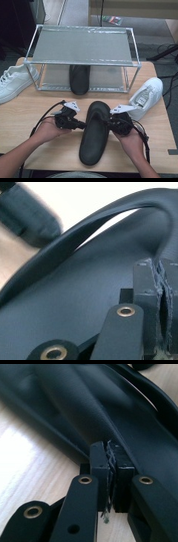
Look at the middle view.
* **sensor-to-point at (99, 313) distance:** 17 cm
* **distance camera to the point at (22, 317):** 19 cm
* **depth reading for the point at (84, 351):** 6 cm
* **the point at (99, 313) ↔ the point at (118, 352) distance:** 11 cm
